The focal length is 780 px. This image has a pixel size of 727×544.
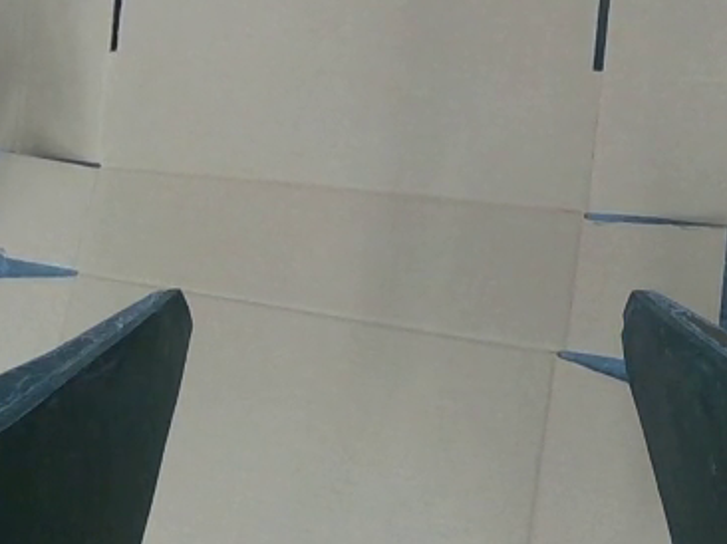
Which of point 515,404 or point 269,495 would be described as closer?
point 515,404

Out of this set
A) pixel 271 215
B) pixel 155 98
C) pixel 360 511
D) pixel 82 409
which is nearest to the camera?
pixel 82 409

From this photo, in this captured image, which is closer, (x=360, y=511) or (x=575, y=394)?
(x=575, y=394)

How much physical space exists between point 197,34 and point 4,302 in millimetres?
174

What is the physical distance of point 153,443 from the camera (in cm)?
13.8

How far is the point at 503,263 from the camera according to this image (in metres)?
0.330

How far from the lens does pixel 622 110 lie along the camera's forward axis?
12.60 inches

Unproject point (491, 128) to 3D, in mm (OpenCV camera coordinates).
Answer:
(58, -65, 342)

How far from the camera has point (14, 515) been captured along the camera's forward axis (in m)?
0.091

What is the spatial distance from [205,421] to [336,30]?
19.9cm

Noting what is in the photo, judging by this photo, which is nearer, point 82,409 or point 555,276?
point 82,409

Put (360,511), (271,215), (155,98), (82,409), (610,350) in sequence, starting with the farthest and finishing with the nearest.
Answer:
(155,98)
(271,215)
(360,511)
(610,350)
(82,409)

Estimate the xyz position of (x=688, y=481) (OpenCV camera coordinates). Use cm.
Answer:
(4.9, 3.1, 11.6)

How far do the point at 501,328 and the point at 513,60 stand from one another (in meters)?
0.121

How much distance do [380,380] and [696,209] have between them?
5.91 inches

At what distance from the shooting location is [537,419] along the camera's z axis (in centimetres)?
31.4

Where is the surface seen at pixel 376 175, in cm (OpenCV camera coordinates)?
(0.6, -4.5, 35.9)

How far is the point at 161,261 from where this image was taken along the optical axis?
0.398 metres

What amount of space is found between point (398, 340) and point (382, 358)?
0.010 meters

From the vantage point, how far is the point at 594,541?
0.980ft

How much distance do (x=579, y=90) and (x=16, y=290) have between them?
30.4 centimetres

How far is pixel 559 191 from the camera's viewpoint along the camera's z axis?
1.066 feet

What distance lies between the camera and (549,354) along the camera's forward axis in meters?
0.317
